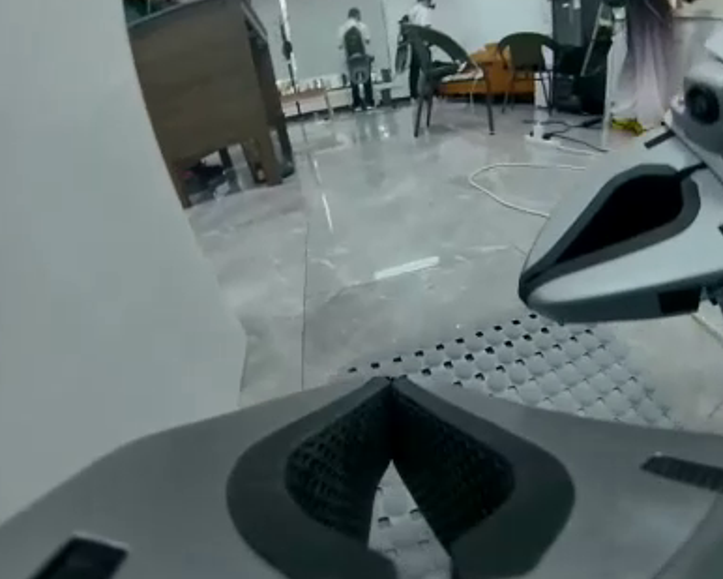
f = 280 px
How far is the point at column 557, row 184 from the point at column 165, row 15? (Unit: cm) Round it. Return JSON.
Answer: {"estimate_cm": 142}
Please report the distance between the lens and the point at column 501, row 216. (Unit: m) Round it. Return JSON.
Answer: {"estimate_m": 0.58}
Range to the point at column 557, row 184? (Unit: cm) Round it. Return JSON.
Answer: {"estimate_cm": 67}
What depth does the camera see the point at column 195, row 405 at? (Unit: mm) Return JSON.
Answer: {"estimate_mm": 259}
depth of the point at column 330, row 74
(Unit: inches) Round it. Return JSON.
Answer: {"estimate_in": 155}
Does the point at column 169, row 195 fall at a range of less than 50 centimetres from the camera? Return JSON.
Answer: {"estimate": true}
